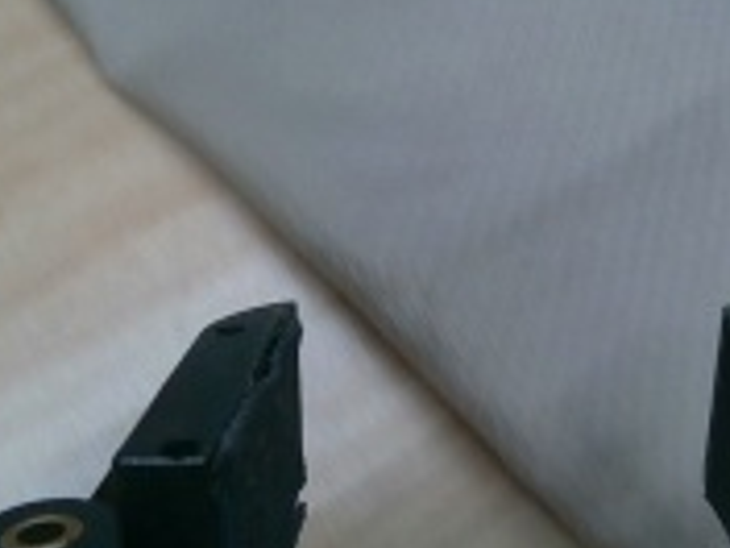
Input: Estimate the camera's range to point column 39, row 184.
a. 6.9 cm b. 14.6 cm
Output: b
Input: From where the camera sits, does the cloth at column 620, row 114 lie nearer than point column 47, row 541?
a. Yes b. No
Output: b
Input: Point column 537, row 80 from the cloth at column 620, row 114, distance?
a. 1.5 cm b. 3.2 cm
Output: a
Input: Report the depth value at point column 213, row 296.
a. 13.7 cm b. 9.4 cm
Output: a
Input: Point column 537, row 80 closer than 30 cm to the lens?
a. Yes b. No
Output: a
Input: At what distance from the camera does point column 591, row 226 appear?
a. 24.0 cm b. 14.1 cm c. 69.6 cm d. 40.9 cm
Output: b
